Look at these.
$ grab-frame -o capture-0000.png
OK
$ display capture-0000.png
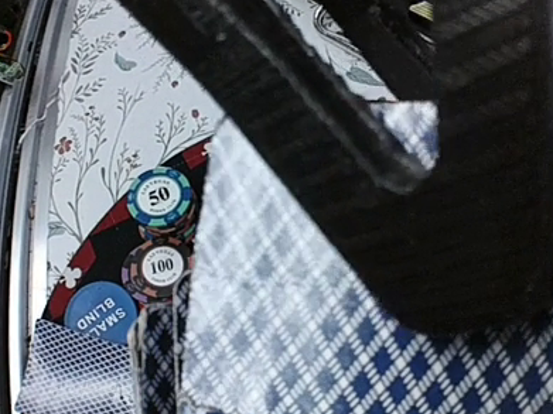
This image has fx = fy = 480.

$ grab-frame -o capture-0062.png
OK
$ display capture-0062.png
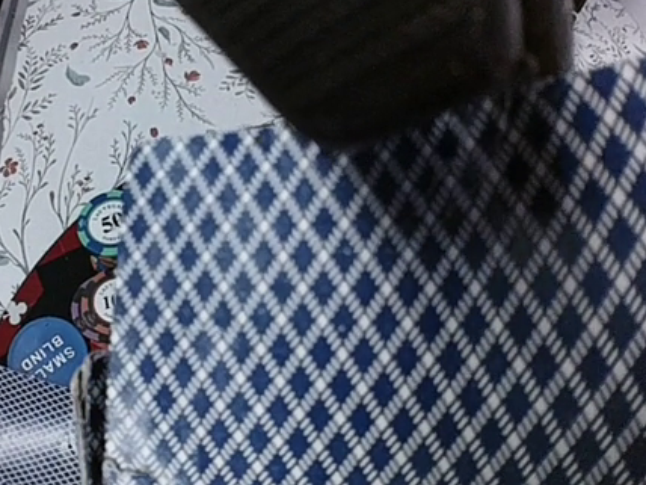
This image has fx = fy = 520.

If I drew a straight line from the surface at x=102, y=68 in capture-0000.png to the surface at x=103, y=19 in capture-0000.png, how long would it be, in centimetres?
~6.7 cm
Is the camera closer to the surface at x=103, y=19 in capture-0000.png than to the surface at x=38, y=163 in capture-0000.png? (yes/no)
no
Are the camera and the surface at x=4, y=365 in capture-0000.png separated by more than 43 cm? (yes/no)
no
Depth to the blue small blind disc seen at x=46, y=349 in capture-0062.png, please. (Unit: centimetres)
Roughly 24.6 cm.
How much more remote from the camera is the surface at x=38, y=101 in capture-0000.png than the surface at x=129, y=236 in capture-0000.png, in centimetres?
About 7.0 cm further away.
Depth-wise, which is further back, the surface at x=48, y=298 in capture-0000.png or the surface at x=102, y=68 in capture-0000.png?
The surface at x=102, y=68 in capture-0000.png lies farther out.
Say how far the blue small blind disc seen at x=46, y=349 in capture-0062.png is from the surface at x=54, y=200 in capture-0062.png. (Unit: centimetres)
I get 10.0 cm.
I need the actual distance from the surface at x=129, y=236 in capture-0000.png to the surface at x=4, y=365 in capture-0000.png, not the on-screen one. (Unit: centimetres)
Straight line: 12.5 cm.
